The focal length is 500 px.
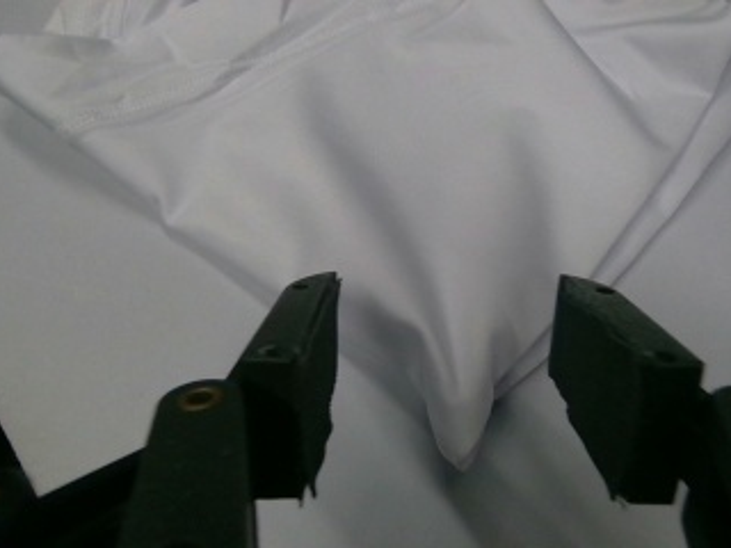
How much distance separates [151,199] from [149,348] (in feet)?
0.168

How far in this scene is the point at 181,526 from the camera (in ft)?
0.154

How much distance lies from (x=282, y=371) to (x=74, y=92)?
0.522 ft

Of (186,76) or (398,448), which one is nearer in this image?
(398,448)

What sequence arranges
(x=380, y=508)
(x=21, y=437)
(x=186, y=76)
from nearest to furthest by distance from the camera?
(x=380, y=508) < (x=21, y=437) < (x=186, y=76)

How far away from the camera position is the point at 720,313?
0.410 ft

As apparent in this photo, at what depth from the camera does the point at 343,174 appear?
0.520ft

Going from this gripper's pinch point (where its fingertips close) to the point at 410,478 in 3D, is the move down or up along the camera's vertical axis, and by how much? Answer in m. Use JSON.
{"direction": "down", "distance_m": 0.042}

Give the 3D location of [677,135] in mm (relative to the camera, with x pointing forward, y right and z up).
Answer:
(147, 97, 43)

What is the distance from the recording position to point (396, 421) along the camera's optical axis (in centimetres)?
12.5

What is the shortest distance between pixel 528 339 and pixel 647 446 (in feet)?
0.186

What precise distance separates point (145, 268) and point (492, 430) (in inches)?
4.59

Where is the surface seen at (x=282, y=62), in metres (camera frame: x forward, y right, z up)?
(0.189, -0.031, 0.080)

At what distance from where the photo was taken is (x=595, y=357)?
7.8cm

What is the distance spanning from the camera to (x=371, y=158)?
0.532 ft

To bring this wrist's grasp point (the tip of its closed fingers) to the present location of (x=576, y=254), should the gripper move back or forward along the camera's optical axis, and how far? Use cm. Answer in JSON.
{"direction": "forward", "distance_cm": 2.2}

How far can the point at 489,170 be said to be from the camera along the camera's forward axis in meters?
0.150

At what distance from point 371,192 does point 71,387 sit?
10.3 centimetres

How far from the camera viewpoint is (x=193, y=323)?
0.149 m

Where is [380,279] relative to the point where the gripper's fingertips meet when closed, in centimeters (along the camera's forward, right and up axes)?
(2.1, -1.2, 0.5)

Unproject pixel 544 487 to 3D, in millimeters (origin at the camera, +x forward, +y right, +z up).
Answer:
(112, 42, -49)

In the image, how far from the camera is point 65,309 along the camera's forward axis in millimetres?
159

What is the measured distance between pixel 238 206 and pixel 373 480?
0.305 feet

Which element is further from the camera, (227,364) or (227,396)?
(227,364)

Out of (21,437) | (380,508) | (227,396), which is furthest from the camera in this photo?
(21,437)

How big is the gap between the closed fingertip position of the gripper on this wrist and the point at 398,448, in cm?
3.9

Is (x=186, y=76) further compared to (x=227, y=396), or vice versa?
(x=186, y=76)
